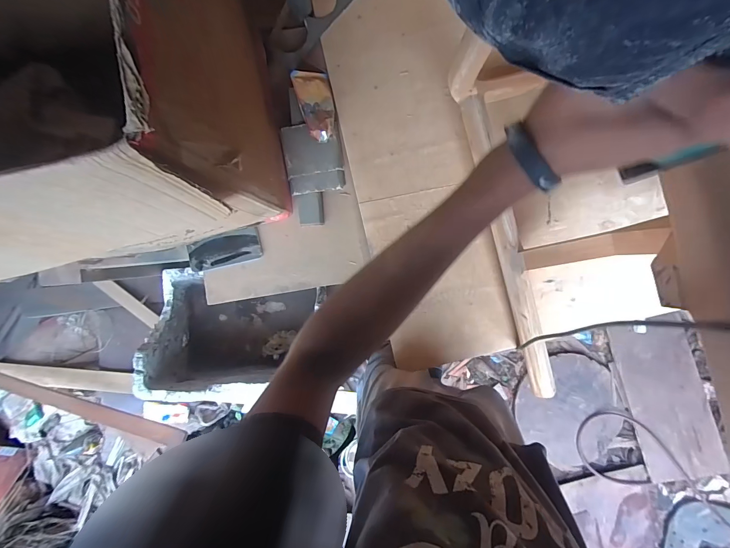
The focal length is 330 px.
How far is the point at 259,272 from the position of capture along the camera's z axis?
2.598 ft

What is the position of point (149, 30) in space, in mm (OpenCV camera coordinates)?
(-206, -232, 318)

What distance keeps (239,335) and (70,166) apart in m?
1.123

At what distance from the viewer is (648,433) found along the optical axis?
1.383 m

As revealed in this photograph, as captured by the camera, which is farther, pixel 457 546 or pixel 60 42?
pixel 60 42

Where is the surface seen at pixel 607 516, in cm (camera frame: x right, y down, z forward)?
(102.8, 102.9, 141.6)

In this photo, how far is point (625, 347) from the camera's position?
141.3cm

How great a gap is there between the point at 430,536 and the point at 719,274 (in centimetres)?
29.4

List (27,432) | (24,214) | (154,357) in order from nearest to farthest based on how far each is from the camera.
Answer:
(24,214) < (154,357) < (27,432)

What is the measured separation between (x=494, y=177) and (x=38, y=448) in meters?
2.045

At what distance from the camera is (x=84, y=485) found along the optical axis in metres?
1.368

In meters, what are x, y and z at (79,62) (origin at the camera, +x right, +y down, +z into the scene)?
(-0.621, -0.459, 0.722)

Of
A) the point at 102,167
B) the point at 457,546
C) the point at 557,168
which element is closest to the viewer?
the point at 557,168

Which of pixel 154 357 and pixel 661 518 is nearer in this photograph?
pixel 154 357

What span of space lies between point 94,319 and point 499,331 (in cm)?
164.0

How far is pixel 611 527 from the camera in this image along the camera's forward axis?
141.7 centimetres

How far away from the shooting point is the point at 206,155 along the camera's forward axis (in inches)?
16.26

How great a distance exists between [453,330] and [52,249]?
74.3cm

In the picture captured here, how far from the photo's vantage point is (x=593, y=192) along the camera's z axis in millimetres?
752

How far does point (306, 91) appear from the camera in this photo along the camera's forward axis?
74.4 centimetres

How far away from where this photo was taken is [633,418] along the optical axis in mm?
1408

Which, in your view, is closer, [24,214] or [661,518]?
[24,214]

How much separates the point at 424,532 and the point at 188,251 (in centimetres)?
76.2
